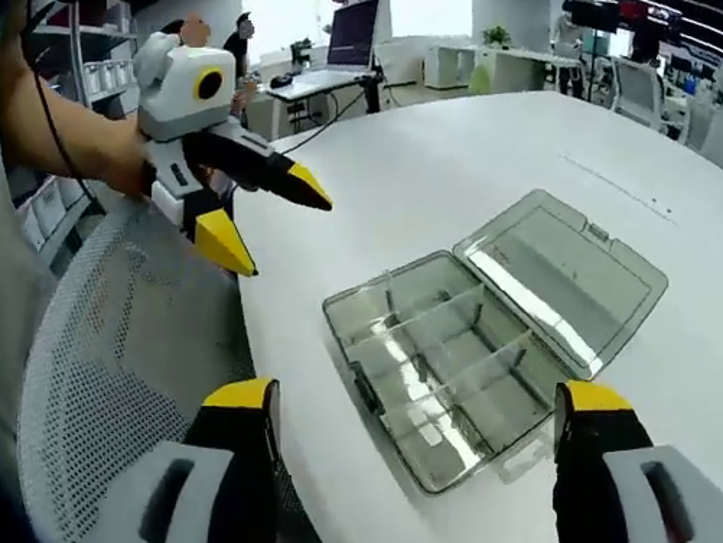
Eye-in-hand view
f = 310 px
Comparing the spot at [520, 156] and the spot at [498, 77], the more distant object is the spot at [498, 77].
Ranking the spot at [416, 503] and the spot at [635, 68] by depth, the farther comes out as the spot at [635, 68].
The depth at the spot at [253, 340] is 0.282 meters.
From the viewpoint of this photo, the spot at [310, 423] is 0.214 meters away.
The distance from the spot at [253, 340] to the spot at [635, 68] is 2.320 meters.
From the spot at [310, 423] to the spot at [474, 5] it is 5.473 meters.
